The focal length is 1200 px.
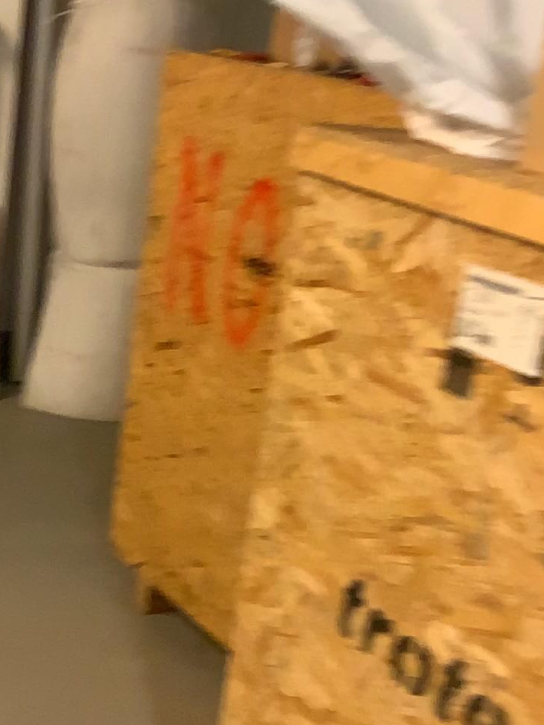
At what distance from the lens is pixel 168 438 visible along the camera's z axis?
289 centimetres

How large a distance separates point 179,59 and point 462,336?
61.5 inches

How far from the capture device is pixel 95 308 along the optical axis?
4358 millimetres

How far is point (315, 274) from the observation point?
173 centimetres

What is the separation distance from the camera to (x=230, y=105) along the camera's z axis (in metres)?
2.64

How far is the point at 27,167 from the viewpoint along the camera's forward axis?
181 inches

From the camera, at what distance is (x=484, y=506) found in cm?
147

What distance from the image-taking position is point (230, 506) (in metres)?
2.73

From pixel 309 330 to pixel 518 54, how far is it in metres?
0.47

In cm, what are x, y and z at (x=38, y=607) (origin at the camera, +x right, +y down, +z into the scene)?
(-60, 63, 307)

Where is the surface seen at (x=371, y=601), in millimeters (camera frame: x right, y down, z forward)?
(136, 328, 1655)

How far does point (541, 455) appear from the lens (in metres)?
1.39

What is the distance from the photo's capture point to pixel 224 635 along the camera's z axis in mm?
2777

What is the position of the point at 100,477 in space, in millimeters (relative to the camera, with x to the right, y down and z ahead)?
(-566, 381, 3940)
